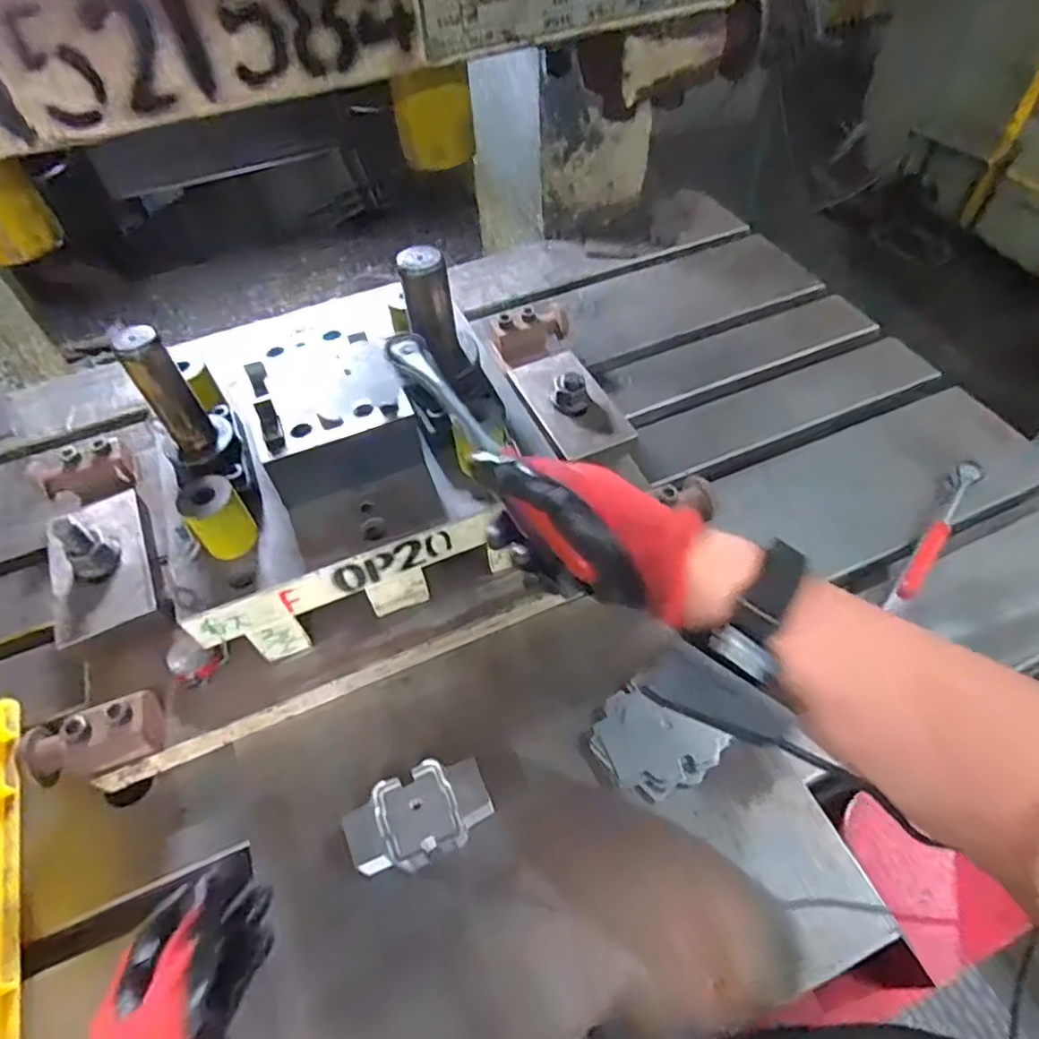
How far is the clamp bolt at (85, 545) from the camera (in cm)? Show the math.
Edges: (68, 515), (103, 582)
Real size ≈ 6.6 cm
Size in pixels = √((103 − 68)² + (582 − 515)²) = 76 px
Focal length ≈ 630 px
Distance = focal length × real size / size in pixels = 630 × 6.6 / 76 = 54.7 cm
